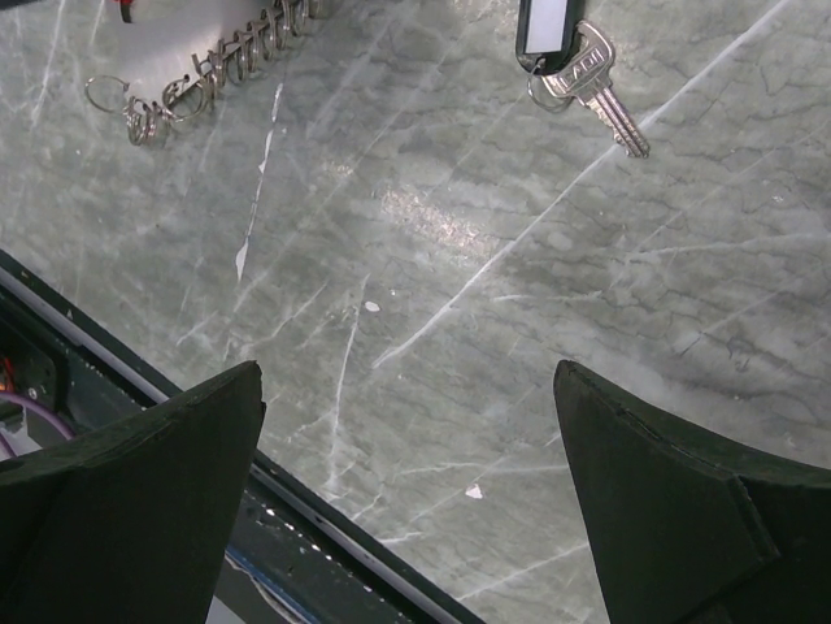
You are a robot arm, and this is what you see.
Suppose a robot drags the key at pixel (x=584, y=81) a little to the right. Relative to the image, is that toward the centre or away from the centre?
away from the centre

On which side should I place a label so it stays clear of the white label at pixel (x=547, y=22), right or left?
left

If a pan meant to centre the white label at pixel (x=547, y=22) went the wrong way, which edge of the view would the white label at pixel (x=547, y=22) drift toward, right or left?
right

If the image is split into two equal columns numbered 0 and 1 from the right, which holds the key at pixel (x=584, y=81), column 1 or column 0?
column 0

